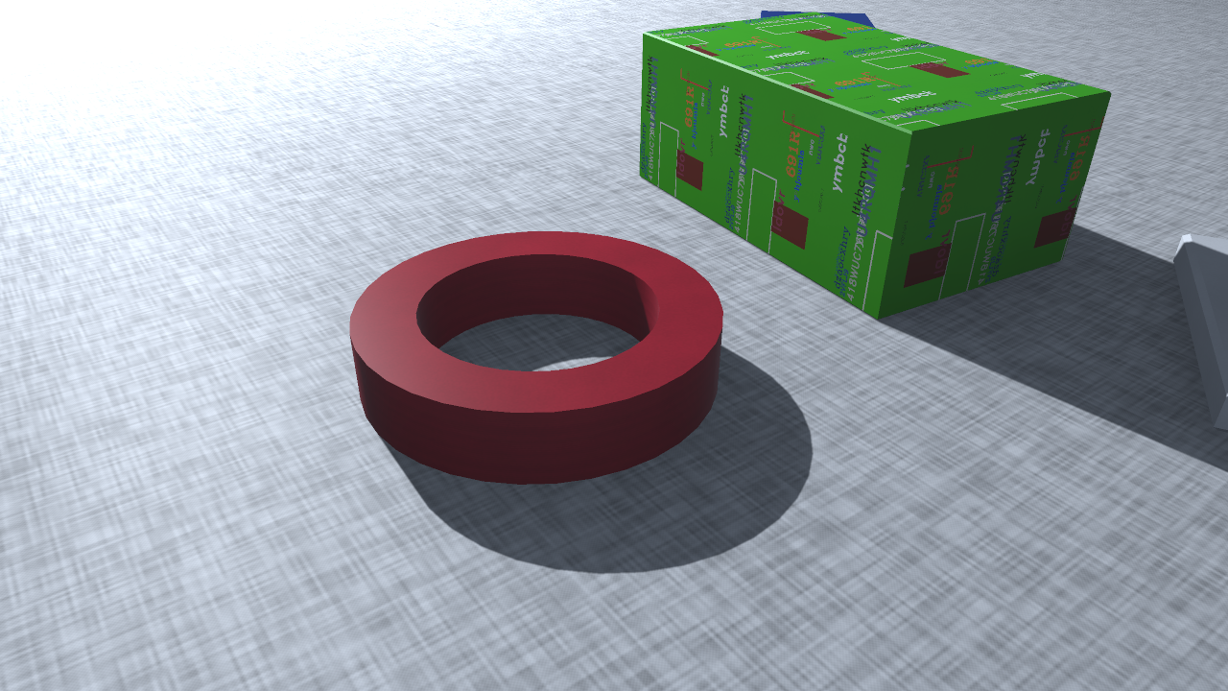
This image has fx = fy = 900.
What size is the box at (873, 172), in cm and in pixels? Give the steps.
Actual span ≈ 19.3 cm
Edge pixels: (641, 110), (1072, 226)
Span in the image = √((1072 - 641)² + (226 - 110)²) = 446 px
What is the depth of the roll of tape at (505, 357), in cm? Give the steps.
Actual span ≈ 10.6 cm
Edge pixels: (353, 357), (720, 357)
Span in the image = 720 - 353 = 367 px
Depth = focal length · actual span / span in the image = 900 · 10.6 / 367 = 26.0 cm
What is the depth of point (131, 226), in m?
0.39
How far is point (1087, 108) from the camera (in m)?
0.33
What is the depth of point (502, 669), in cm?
19.4
